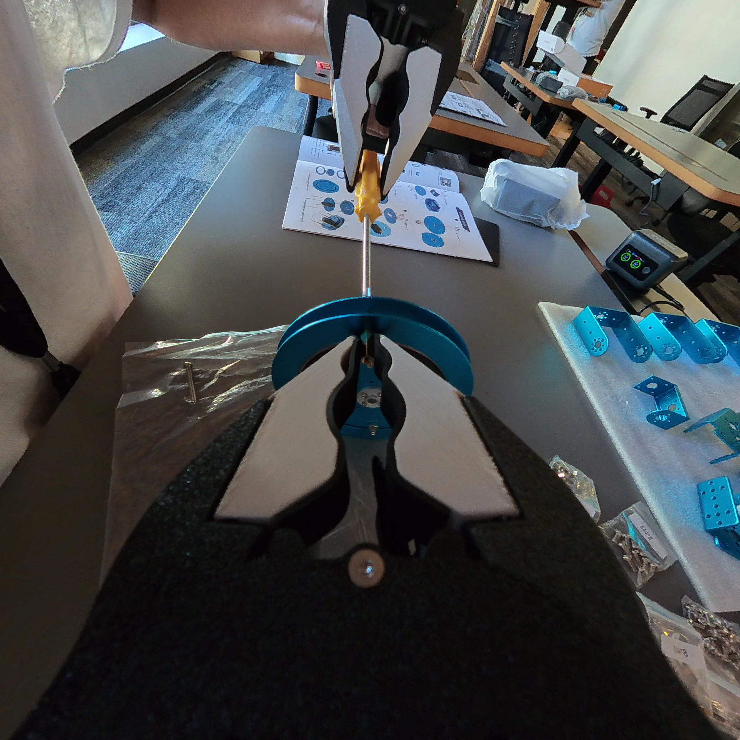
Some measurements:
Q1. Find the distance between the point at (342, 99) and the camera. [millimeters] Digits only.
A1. 206

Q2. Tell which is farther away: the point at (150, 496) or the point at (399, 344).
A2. point at (150, 496)

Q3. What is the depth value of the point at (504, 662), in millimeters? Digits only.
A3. 42

